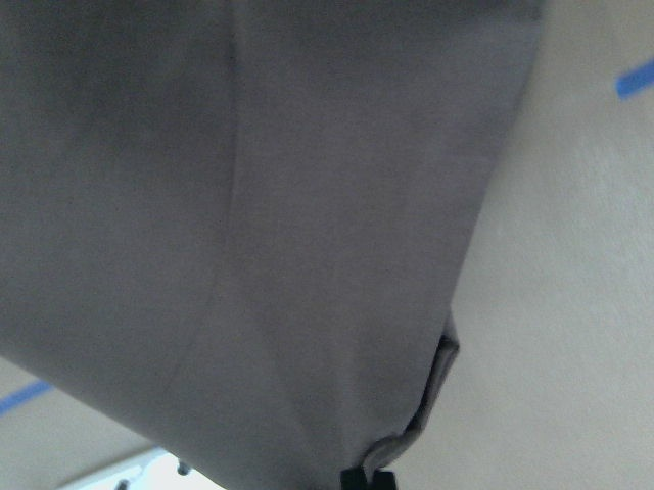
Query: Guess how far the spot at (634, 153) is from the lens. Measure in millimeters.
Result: 214 millimetres
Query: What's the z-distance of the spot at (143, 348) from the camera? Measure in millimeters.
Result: 253 millimetres
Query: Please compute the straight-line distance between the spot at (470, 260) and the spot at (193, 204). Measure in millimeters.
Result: 141 millimetres
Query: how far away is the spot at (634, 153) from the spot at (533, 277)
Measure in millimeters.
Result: 73 millimetres
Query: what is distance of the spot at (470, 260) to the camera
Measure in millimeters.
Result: 237 millimetres
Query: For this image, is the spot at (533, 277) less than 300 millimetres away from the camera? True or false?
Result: True
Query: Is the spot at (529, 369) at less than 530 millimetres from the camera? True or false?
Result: True
